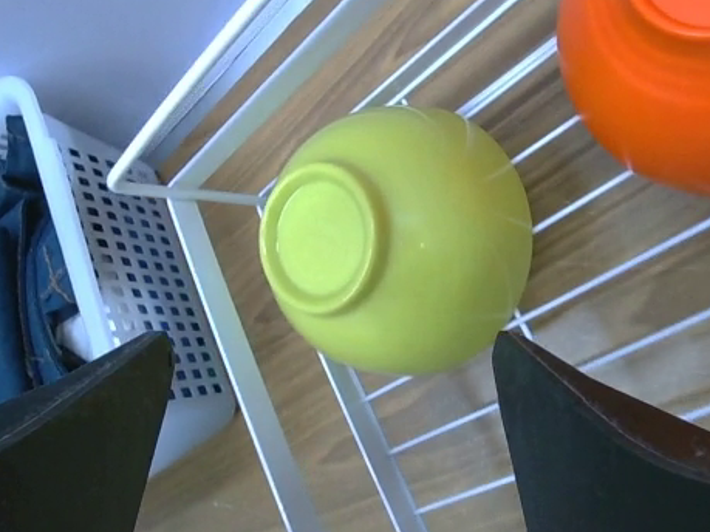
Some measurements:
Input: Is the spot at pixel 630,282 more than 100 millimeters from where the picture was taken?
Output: Yes
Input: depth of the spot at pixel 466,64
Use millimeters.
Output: 288
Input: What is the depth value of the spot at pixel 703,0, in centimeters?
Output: 14.1
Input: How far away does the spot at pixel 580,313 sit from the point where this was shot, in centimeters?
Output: 25.8
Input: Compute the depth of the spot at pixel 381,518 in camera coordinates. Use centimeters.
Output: 32.4
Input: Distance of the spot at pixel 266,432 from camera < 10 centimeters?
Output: No
